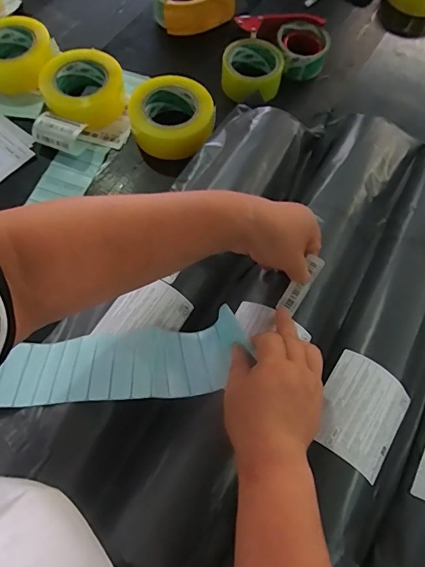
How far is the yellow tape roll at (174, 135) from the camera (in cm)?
66.6
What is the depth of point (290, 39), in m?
0.706
